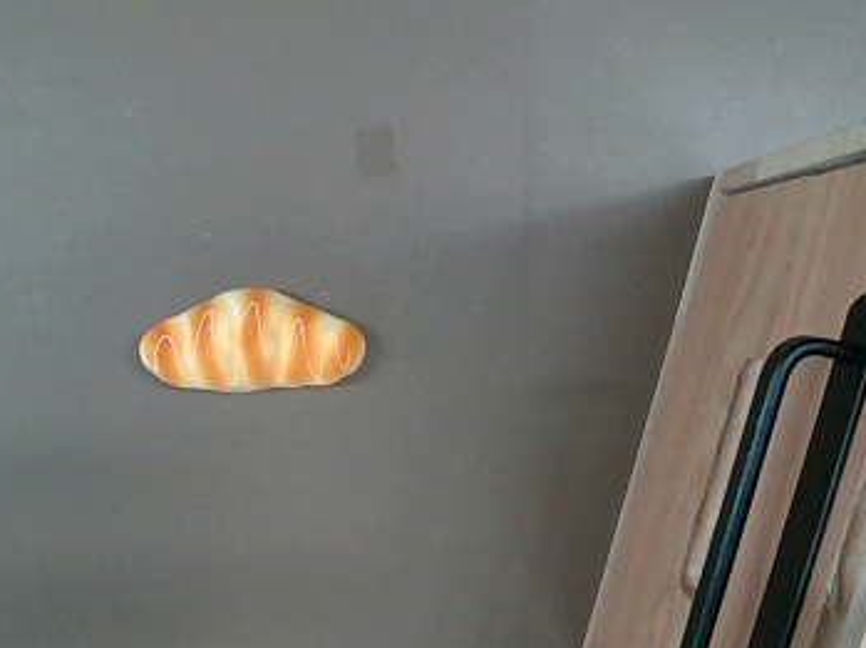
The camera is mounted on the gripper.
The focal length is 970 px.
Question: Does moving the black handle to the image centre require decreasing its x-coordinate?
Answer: Yes.

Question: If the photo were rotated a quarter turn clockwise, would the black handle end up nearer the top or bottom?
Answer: Bottom.

